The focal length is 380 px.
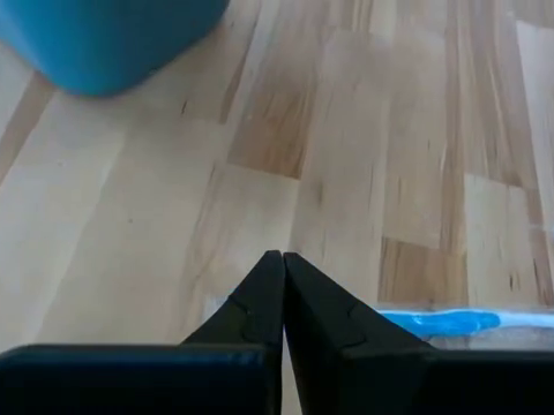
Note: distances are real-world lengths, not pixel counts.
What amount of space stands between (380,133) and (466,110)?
0.063m

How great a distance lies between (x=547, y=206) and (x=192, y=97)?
202mm

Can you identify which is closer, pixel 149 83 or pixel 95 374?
pixel 95 374

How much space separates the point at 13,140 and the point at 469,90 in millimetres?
259

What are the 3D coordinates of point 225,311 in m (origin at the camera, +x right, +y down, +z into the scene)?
(-0.010, 0.019, 0.069)

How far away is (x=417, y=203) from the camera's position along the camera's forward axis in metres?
0.198

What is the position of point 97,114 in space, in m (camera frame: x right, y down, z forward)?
(-0.091, -0.047, 0.183)

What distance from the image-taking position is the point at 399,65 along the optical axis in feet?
0.786

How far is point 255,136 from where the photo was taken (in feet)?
0.643

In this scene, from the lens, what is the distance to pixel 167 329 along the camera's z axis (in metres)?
0.148

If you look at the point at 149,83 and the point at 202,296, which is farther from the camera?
the point at 149,83

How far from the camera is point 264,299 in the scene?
0.243 ft

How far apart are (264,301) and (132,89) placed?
0.536 feet

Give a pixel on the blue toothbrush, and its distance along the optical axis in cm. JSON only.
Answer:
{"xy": [455, 321], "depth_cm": 17.0}

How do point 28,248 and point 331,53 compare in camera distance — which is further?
point 331,53

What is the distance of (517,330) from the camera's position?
0.583ft

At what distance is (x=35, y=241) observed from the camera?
15.2cm

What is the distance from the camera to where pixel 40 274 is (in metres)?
0.147
